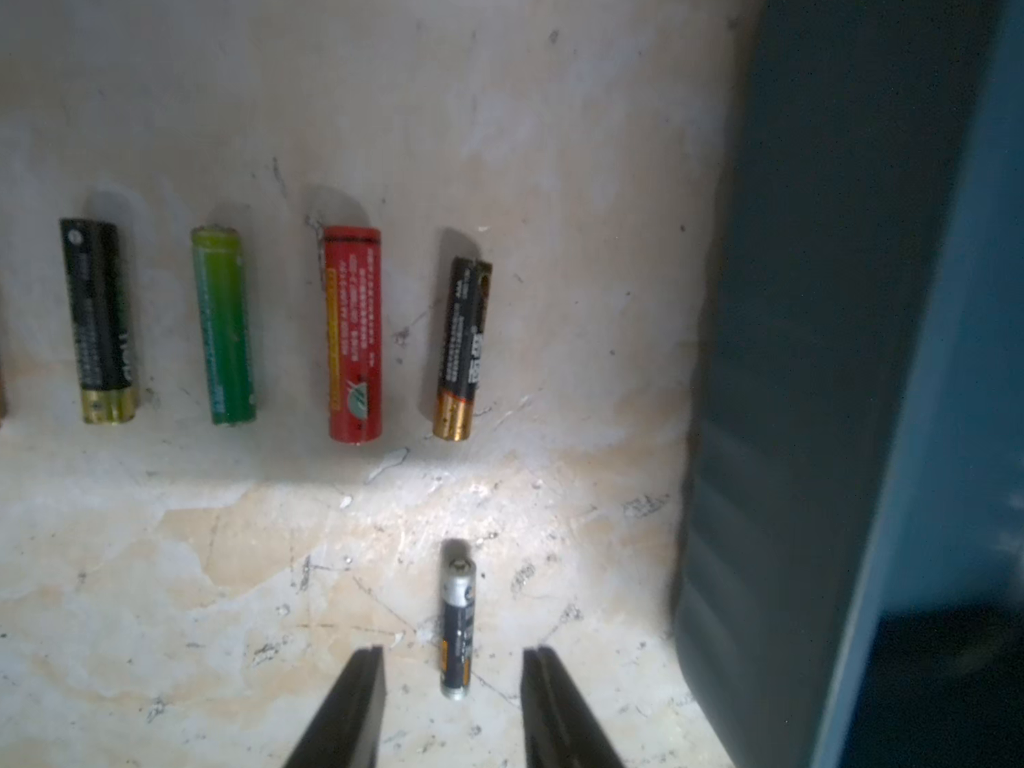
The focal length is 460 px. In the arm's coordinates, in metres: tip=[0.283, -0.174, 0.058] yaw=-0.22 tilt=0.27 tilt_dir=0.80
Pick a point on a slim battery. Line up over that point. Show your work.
Slim battery: pixel (458, 615)
Spot straight below the gripper: (445, 556)
Error right in the picture ≈ 0.003 m
Error up in the picture ≈ -0.015 m
Picture right, in the arm's axes = (cos(yaw), sin(yaw)) = (cos(-0.22), sin(-0.22)) = (0.976, -0.218)
Picture up, in the arm's axes = (-sin(yaw), cos(yaw)) = (0.218, 0.976)
Move = error right · picture right + error up · picture up = 0.003 · (0.976, -0.218) + (-0.015) · (0.218, 0.976) = (0.000, -0.015) m
Goal = tip + move = (0.283, -0.174) + (0.000, -0.015) = (0.283, -0.189) m
Distance to move = √(0.000² + (-0.015)²) = 0.015 m
Already lined up (within 0.02 m)? 0.015 < 0.02, so yes
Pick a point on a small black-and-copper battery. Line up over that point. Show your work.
Small black-and-copper battery: pixel (463, 347)
Spot straight below the gripper: (445, 556)
Error right in the picture ≈ 0.004 m
Error up in the picture ≈ 0.058 m
Picture right, in the arm's axes = (cos(yaw), sin(yaw)) = (cos(-0.22), sin(-0.22)) = (0.976, -0.218)
Picture up, in the arm's axes = (-sin(yaw), cos(yaw)) = (0.218, 0.976)
Move = error right · picture right + error up · picture up = 0.004 · (0.976, -0.218) + 0.058 · (0.218, 0.976) = (0.017, 0.056) m
Goal = tip + move = (0.283, -0.174) + (0.017, 0.056) = (0.300, -0.118) m
Distance to move = √(0.017² + 0.056²) = 0.059 m
Already lined up (within 0.02 m)? 0.059 ≥ 0.02, so no
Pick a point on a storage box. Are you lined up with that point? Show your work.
Storage box: pixel (856, 353)
Spot straight below the gripper: (445, 556)
Error right in the picture ≈ 0.063 m
Error up in the picture ≈ 0.062 m
Picture right, in the arm's axes = (cos(yaw), sin(yaw)) = (cos(-0.22), sin(-0.22)) = (0.976, -0.218)
Picture up, in the arm's axes = (-sin(yaw), cos(yaw)) = (0.218, 0.976)
Move = error right · picture right + error up · picture up = 0.063 · (0.976, -0.218) + 0.062 · (0.218, 0.976) = (0.075, 0.047) m
Goal = tip + move = (0.283, -0.174) + (0.075, 0.047) = (0.358, -0.127) m
Distance to move = √(0.075² + 0.047²) = 0.089 m
Lined up (within 0.02 m)? 0.089 ≥ 0.02, so no
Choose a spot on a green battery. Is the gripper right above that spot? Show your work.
Green battery: pixel (224, 327)
Spot straight below the gripper: (445, 556)
Error right in the picture ≈ -0.050 m
Error up in the picture ≈ 0.065 m
Picture right, in the arm's axes = (cos(yaw), sin(yaw)) = (cos(-0.22), sin(-0.22)) = (0.976, -0.218)
Picture up, in the arm's axes = (-sin(yaw), cos(yaw)) = (0.218, 0.976)
Move = error right · picture right + error up · picture up = -0.050 · (0.976, -0.218) + 0.065 · (0.218, 0.976) = (-0.035, 0.074) m
Goal = tip + move = (0.283, -0.174) + (-0.035, 0.074) = (0.248, -0.100) m
Distance to move = √((-0.035)² + 0.074²) = 0.082 m
Lined up (within 0.02 m)? 0.082 ≥ 0.02, so no
